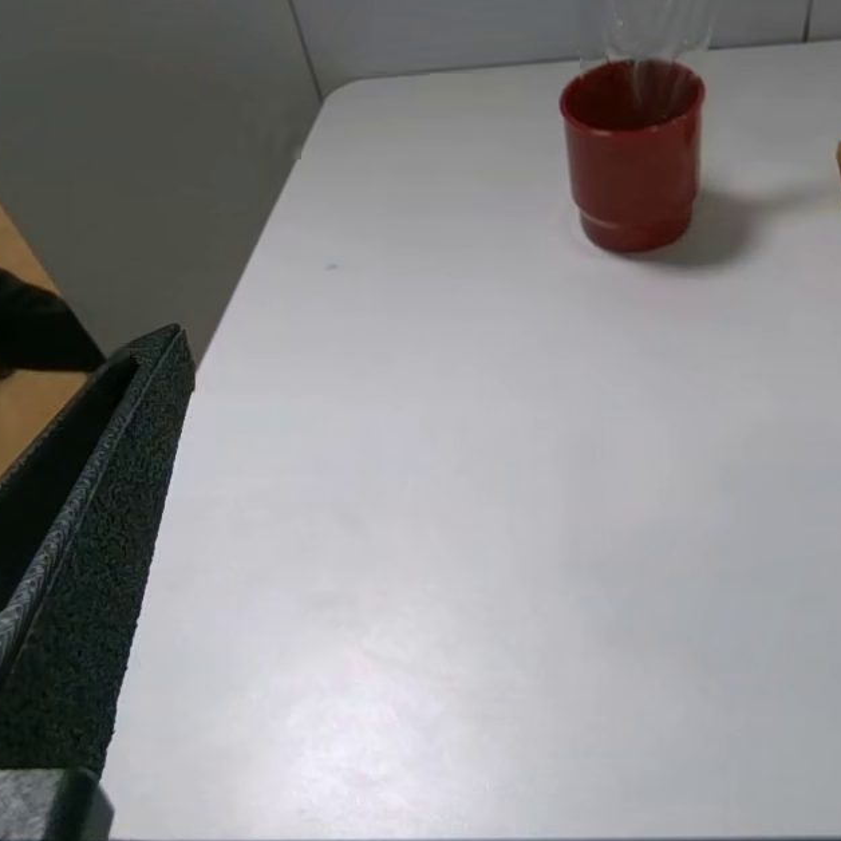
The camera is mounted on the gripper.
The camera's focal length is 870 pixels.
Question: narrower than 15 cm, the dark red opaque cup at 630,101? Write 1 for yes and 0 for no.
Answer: 1

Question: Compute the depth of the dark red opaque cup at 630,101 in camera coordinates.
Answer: 52.4 cm

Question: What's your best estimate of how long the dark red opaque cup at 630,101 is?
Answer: 11.2 cm

